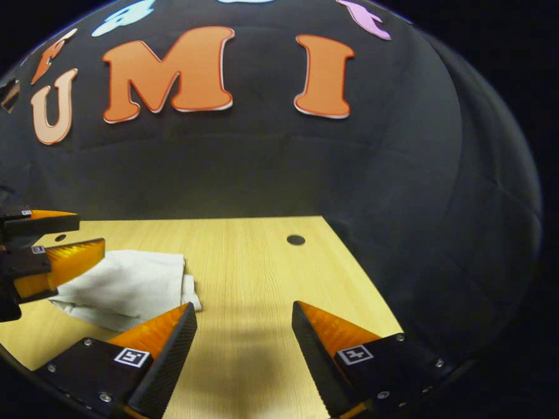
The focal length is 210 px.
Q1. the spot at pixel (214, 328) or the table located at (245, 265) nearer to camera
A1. the spot at pixel (214, 328)

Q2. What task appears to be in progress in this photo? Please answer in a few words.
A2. Robotic folding or handling of cloth

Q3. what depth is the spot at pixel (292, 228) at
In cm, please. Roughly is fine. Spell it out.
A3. sixty-two centimetres

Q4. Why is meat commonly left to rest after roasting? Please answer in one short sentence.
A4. Resting allows the meat to retain more of its juices when it is carved.

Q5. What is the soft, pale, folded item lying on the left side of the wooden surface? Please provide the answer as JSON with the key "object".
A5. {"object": "folded cloth"}

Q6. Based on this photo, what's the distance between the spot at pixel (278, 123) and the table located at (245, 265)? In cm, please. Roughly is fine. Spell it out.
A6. forty-two centimetres

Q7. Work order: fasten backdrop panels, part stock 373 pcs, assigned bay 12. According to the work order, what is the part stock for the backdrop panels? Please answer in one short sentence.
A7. The part stock is 373 pcs.

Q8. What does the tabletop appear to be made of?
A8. The tabletop appears to be made of light-coloured wood or a wood-effect laminate.

